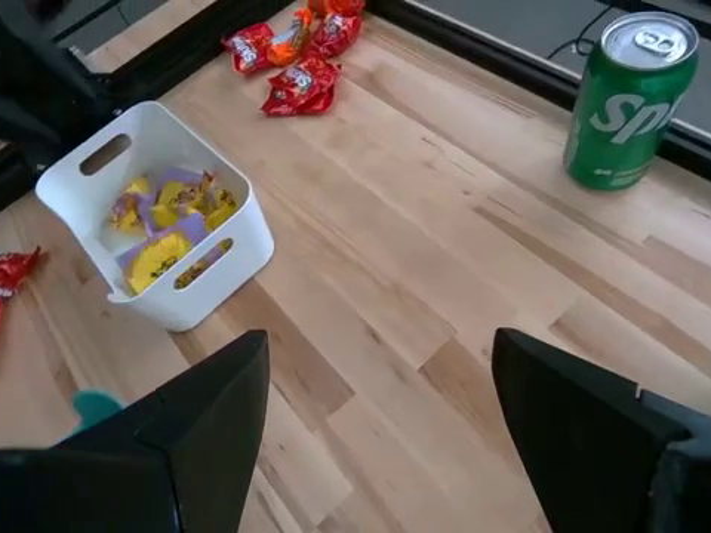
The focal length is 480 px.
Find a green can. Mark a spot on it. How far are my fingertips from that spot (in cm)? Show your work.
Where the fingertips would meet: at (389, 348), depth ≈ 10.9 cm
Green can: at (630, 101), depth ≈ 31.2 cm
Forward = object depth − fingertip depth = 31.2 − 10.9 = 20.3 cm
Right of the fingertips ≈ 17.8 cm
Down from the fingertips ≈ -12.7 cm
Distance = √(forward² + right² + down²) = √(20.3² + 17.8² + (-12.7)²) = 29.8 cm
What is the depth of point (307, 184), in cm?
47.3
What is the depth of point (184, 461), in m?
0.062
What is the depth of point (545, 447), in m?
0.084
